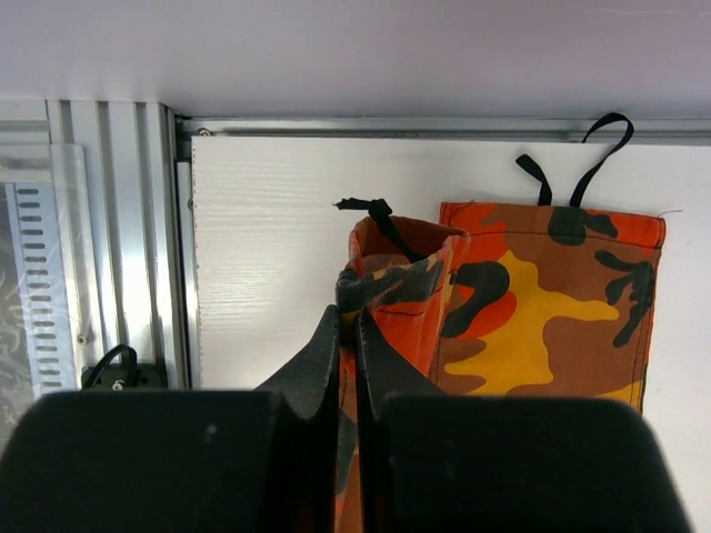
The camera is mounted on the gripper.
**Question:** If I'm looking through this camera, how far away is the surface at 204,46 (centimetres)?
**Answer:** 21.9 cm

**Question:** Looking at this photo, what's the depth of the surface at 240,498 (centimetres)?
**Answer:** 3.0 cm

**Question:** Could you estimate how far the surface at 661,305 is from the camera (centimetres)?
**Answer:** 36.4 cm

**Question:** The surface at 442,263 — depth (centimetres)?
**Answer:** 16.4 cm

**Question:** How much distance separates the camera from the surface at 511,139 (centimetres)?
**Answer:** 36.0 cm

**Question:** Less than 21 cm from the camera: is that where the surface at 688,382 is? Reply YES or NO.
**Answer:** NO

